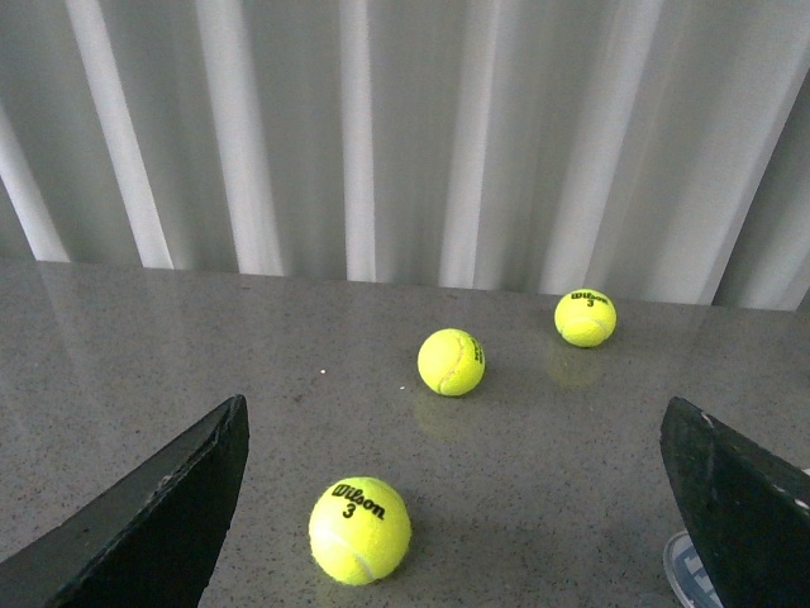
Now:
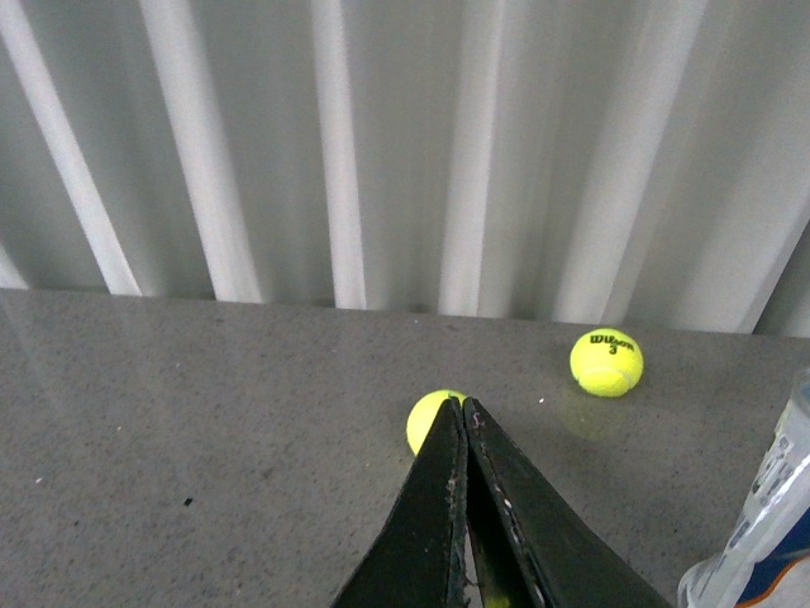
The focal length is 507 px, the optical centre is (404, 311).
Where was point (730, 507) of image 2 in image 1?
hidden
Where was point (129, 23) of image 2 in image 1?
[185, 27]
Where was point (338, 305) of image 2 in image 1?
[350, 278]
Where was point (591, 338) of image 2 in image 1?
[572, 296]
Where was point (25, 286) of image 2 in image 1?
[68, 260]
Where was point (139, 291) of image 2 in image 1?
[172, 265]
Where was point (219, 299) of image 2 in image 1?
[244, 272]
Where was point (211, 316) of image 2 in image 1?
[238, 284]
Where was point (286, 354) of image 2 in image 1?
[306, 314]
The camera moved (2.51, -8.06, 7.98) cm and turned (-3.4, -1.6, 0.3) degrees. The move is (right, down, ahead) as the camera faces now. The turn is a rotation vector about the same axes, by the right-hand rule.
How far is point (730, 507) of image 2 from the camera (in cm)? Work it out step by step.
Match in image 1: hidden, so can't triangulate
Depth ≈ 41.7 cm
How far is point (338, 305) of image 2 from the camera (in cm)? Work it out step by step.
Match in image 1: (350, 278)
Lens distortion: small
With the camera's turn undone = (350, 278) rotated by (3.4, 1.6, -0.3) degrees = (364, 248)
Parallax in y = 248 − 305 = -57 px
Pixels from centre = 248 − 311 = -63 px
Depth = (focal length × move down − pixels from centre × move ahead) / parallax = (507 × (-8.06) − (-63) × 7.98) / (-57) = (-4086.42 − (-502.74)) / (-57) = -3583.68 / (-57) = 62.9 cm
